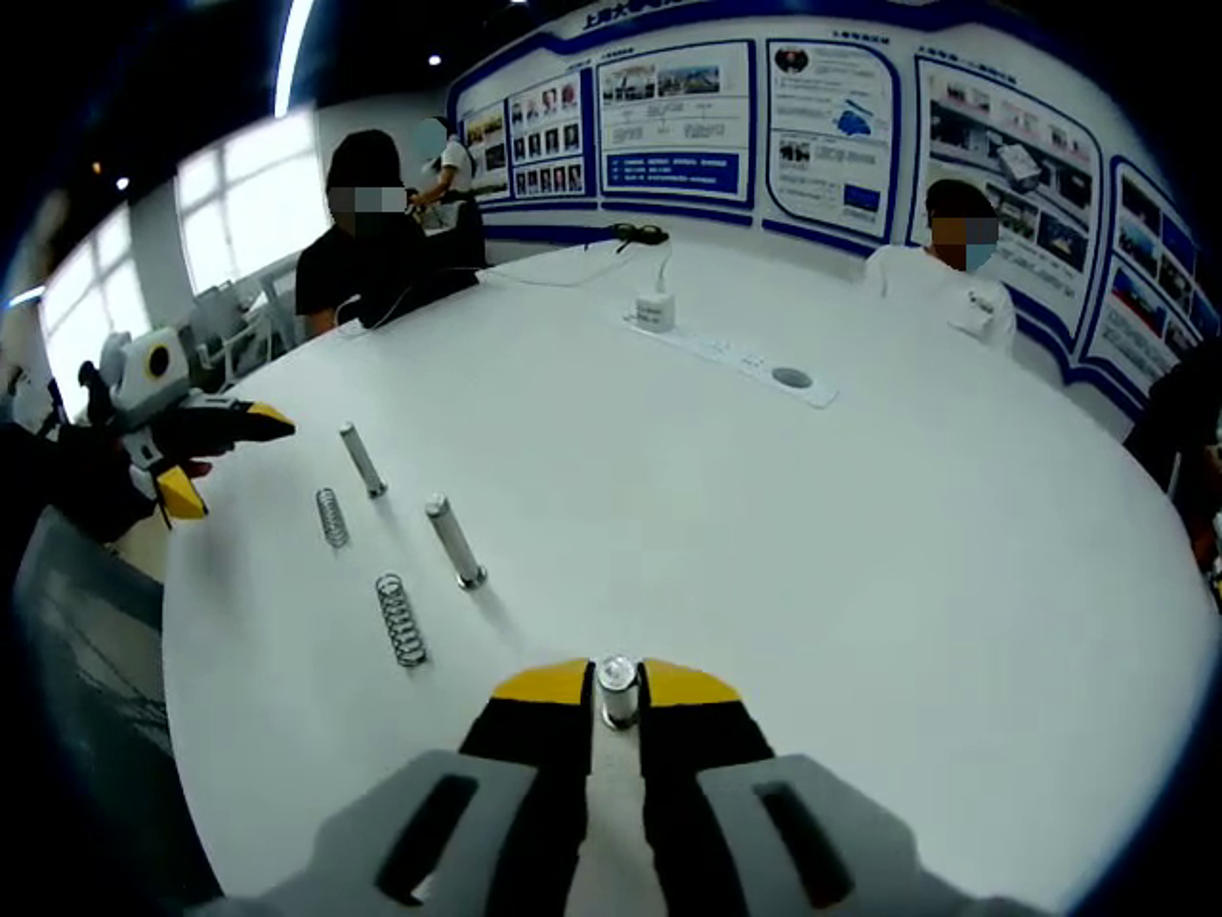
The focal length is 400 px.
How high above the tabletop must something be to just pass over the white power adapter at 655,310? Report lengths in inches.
1.6
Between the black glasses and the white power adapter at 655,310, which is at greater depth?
black glasses
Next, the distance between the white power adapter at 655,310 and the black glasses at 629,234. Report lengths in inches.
24.9
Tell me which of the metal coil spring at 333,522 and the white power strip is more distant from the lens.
white power strip
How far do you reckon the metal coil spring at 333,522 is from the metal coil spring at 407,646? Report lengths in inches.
4.4
